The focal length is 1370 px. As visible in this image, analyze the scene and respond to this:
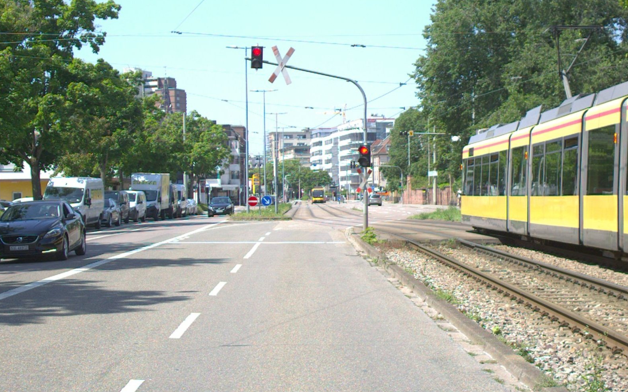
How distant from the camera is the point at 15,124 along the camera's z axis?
2159 inches

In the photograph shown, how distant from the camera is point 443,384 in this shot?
10.7 metres

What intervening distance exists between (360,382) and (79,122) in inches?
2215

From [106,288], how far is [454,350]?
30.4ft

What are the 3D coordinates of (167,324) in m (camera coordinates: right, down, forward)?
(-1.67, 1.46, 15.58)

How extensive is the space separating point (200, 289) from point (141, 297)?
5.94 ft

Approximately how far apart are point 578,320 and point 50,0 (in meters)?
53.2

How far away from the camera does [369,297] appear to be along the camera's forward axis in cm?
1986

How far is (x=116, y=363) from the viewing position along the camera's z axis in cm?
1215

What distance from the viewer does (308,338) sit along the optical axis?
1401cm

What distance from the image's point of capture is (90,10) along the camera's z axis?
6548cm

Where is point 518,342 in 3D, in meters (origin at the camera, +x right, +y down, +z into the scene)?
(2.01, 1.43, 13.45)

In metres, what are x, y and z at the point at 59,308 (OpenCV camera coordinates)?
(-3.33, 1.46, 17.85)

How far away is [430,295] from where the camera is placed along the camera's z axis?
1963 cm

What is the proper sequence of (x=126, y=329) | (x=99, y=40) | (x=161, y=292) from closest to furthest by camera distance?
(x=126, y=329) < (x=161, y=292) < (x=99, y=40)

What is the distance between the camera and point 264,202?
77787 mm

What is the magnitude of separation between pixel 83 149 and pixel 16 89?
2142 centimetres

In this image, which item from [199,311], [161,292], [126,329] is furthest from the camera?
[161,292]

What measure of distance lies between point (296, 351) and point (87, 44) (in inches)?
2236

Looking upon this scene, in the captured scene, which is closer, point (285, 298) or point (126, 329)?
point (126, 329)

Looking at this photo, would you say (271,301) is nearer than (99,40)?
Yes

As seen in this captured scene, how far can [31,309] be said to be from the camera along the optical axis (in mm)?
17728

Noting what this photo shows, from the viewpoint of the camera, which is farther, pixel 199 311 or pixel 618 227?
pixel 618 227
